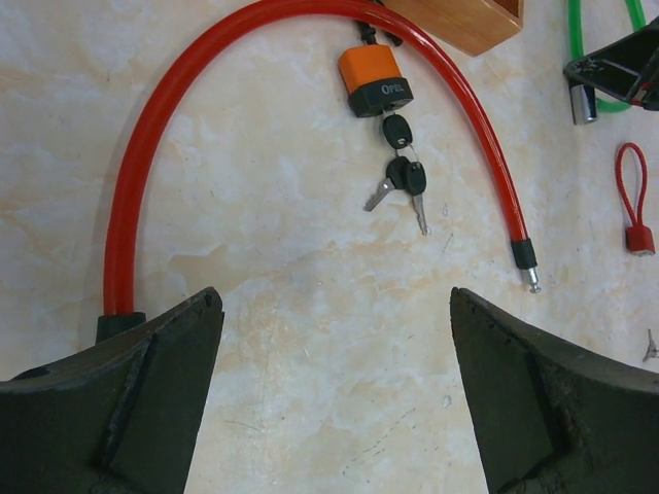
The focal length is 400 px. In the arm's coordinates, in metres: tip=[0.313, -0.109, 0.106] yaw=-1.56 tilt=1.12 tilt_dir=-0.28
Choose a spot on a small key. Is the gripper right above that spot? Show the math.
Small key: pixel (396, 131)
Spot straight below the gripper: (253, 305)
Offset right in the picture ≈ 0.090 m
Offset up in the picture ≈ 0.119 m
Picture right, in the arm's axes = (cos(yaw), sin(yaw)) = (cos(-1.56), sin(-1.56)) = (0.011, -1.000)
Picture up, in the arm's axes = (-sin(yaw), cos(yaw)) = (1.000, 0.011)
Move = offset right · picture right + offset up · picture up = 0.090 · (0.011, -1.000) + 0.119 · (1.000, 0.011) = (0.120, -0.089) m
Target = tip + move = (0.313, -0.109) + (0.120, -0.089) = (0.433, -0.198) m
Length of the move = √(0.120² + (-0.089)²) = 0.149 m
Lined up (within 0.02 m)? 0.149 ≥ 0.02, so no
